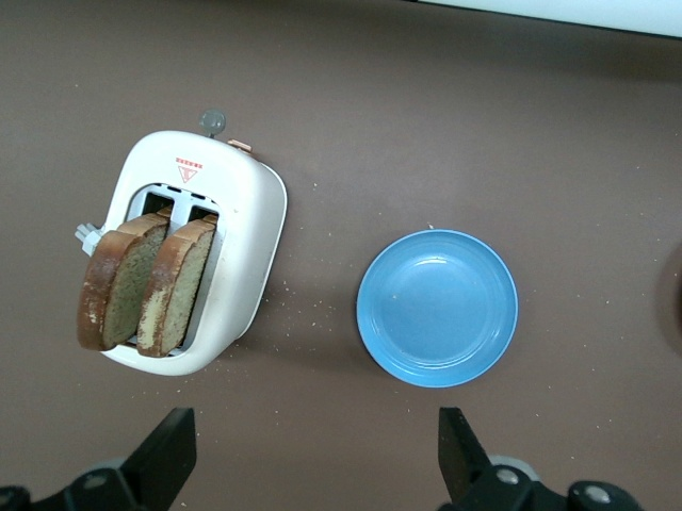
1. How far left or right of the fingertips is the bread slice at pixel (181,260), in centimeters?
Left: 10.7 centimeters.
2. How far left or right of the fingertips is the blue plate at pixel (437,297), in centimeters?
Right: 12.7 centimeters.
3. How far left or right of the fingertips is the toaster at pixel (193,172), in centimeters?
Left: 12.1 centimeters.
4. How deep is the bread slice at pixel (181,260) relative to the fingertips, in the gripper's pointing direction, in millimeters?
137 millimeters.
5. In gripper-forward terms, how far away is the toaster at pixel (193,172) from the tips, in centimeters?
20.4 centimeters.
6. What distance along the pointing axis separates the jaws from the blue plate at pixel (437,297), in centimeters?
35.9 centimeters.
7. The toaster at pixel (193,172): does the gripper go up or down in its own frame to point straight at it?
Up.
